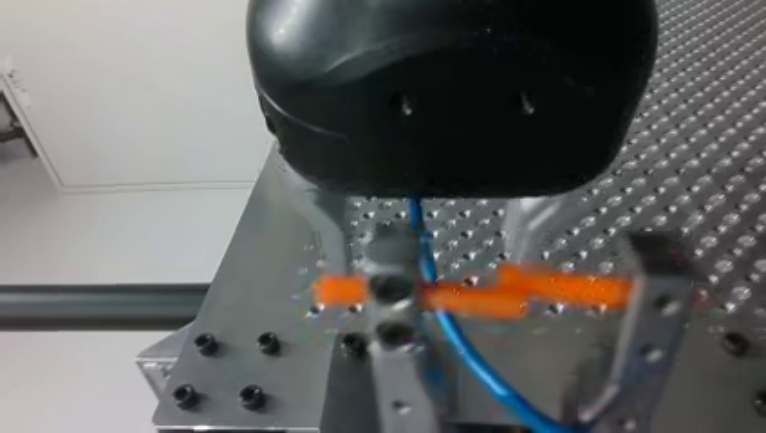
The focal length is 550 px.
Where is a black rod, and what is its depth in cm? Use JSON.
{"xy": [123, 307], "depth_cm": 33.7}
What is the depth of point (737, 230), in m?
0.309
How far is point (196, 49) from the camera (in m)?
1.361
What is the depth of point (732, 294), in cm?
27.1
